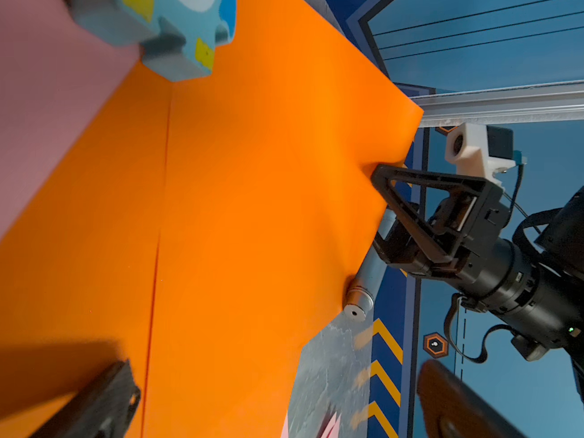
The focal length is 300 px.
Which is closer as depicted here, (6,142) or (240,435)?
(6,142)

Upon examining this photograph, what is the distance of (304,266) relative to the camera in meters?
0.222

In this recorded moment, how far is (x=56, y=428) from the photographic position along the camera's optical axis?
66mm

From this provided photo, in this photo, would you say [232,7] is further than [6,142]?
Yes

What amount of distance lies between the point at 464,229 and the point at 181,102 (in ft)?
0.702

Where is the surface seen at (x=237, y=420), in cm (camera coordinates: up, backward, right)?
(-9.9, -16.2, -2.9)

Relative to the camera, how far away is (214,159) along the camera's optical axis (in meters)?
0.123

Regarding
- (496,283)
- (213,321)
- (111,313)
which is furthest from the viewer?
(496,283)

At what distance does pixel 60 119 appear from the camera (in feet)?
0.241

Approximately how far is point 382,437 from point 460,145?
60.1 cm

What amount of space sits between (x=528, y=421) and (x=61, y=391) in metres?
0.716

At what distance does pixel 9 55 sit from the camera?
0.063m

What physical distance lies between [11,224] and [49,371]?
0.038 meters

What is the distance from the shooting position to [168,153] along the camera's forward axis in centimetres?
10.3

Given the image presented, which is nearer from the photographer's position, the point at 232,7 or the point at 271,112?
the point at 232,7

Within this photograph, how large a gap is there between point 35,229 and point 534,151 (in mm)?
657

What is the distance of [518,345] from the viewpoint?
0.932ft

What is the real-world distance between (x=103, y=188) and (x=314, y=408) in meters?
0.274

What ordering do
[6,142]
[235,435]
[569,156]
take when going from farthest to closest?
[569,156], [235,435], [6,142]

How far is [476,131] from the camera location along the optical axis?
29.0 cm

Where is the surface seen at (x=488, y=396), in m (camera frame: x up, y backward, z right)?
(-0.298, -0.573, 0.351)

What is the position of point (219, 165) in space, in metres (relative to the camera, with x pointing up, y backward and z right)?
(0.022, -0.126, -0.031)

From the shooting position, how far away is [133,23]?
0.073 m
